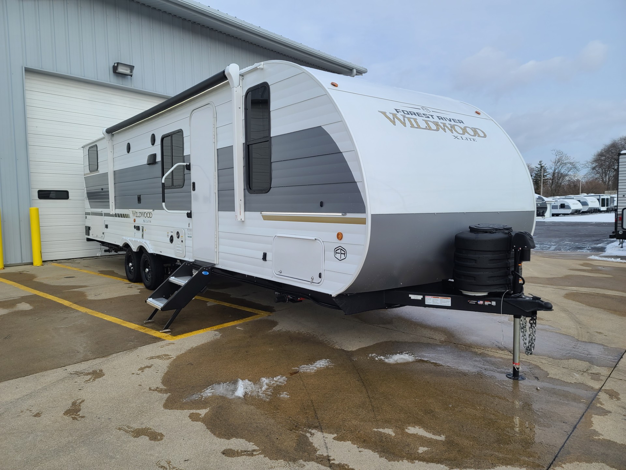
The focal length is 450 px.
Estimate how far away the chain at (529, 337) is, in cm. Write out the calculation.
Opposite edges: (531, 316), (531, 354)
Physical span ≈ 30.5 cm
Apparent span = 354 - 316 = 38 px
Depth = focal length × physical span / apparent span = 450 × 30.5 / 38 = 361.2 cm
